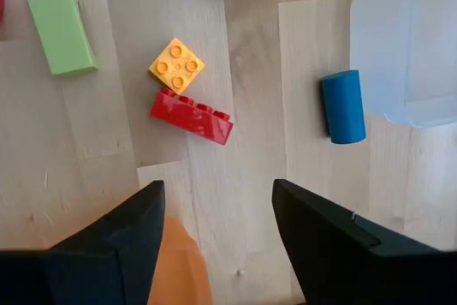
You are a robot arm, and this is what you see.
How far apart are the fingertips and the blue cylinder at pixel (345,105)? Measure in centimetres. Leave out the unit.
18.8

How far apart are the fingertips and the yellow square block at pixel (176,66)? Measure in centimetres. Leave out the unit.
13.7

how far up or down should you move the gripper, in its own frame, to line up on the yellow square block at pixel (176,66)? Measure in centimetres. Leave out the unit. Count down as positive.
-4.1

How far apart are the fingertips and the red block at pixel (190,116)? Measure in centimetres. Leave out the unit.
11.5

